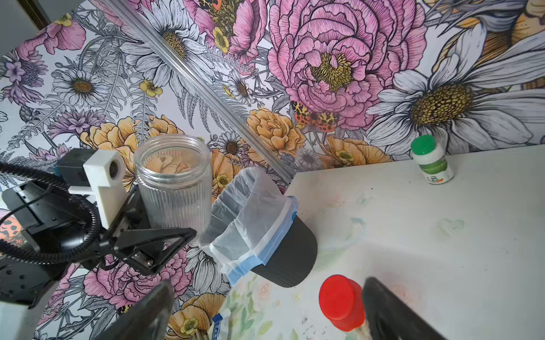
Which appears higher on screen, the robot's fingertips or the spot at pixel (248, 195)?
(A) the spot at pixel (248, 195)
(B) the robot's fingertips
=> A
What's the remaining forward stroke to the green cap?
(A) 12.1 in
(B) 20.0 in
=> A
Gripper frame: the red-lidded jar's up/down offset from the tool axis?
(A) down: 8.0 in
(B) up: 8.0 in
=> A
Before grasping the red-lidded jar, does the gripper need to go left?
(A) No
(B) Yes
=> A
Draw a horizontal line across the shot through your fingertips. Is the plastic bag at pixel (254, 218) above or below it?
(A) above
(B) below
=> A
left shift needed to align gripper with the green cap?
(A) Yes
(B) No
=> B
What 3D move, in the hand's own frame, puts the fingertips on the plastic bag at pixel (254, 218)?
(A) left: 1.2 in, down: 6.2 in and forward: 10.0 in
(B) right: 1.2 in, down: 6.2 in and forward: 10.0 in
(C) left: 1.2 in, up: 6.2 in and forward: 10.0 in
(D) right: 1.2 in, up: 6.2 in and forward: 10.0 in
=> A
